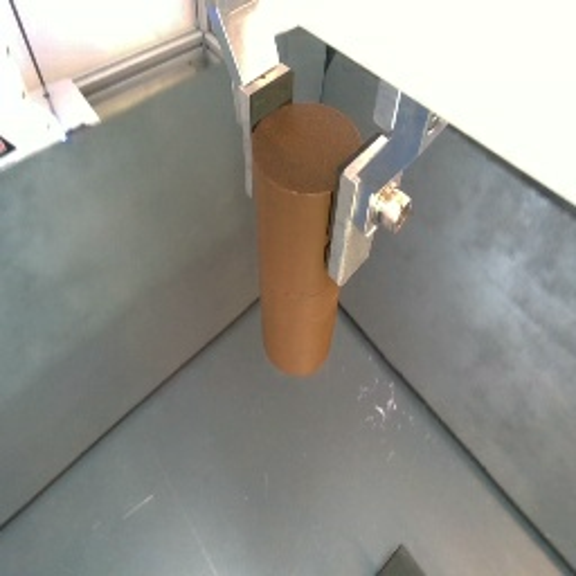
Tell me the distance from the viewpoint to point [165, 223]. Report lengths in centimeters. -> around 37.5 cm
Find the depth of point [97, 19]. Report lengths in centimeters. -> around 74.0 cm
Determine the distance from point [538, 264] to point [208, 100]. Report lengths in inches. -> around 14.0 in
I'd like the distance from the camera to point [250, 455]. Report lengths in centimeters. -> around 36.6 cm
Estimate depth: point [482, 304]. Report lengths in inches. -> around 14.3 in
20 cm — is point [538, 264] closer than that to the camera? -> no
